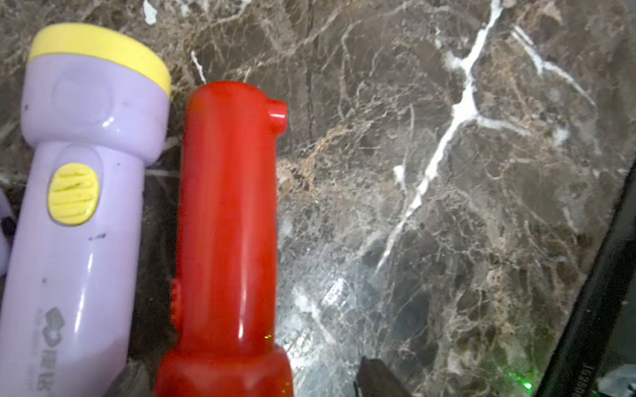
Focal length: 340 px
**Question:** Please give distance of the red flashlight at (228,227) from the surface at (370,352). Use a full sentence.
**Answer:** In the real scene, the red flashlight at (228,227) and the surface at (370,352) are separated by 9.3 centimetres, point to point.

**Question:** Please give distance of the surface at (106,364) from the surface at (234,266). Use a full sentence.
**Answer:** In the real scene, the surface at (106,364) and the surface at (234,266) are separated by 4.5 centimetres, point to point.

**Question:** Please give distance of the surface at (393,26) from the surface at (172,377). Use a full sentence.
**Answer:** In the real scene, the surface at (393,26) and the surface at (172,377) are separated by 18.9 centimetres, point to point.

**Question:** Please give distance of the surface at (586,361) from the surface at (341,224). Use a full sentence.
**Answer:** In the real scene, the surface at (586,361) and the surface at (341,224) are separated by 14.2 centimetres, point to point.

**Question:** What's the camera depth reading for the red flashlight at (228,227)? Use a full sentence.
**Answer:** From the viewpoint of this photo, the red flashlight at (228,227) is 10.3 centimetres away.

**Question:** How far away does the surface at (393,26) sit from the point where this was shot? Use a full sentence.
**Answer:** The photo places the surface at (393,26) at a depth of 19.3 centimetres.

